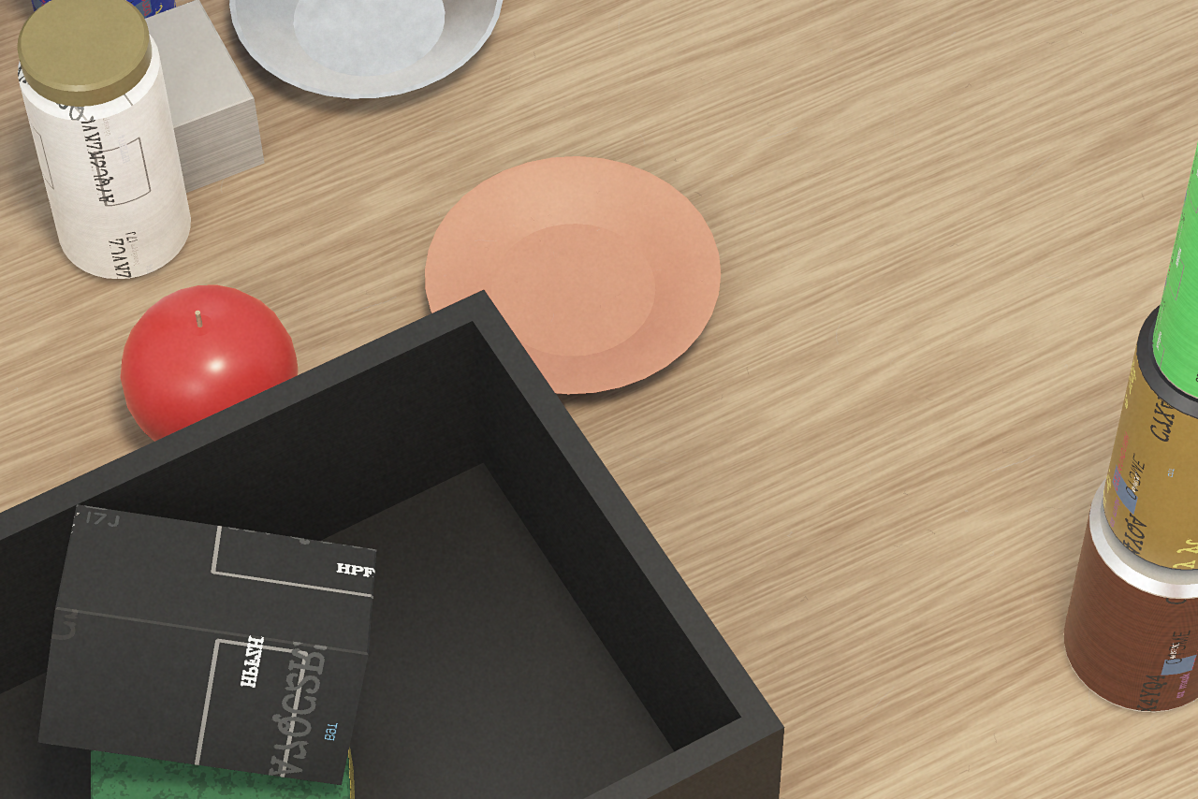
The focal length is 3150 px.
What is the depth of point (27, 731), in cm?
143.7
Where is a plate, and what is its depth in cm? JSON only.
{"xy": [582, 268], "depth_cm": 158.1}
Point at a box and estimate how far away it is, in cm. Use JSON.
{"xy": [208, 646], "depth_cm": 131.3}
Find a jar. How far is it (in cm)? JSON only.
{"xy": [104, 136], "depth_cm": 148.6}
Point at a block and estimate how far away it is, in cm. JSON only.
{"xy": [205, 97], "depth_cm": 158.1}
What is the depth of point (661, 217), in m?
1.59
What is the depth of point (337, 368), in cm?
140.6
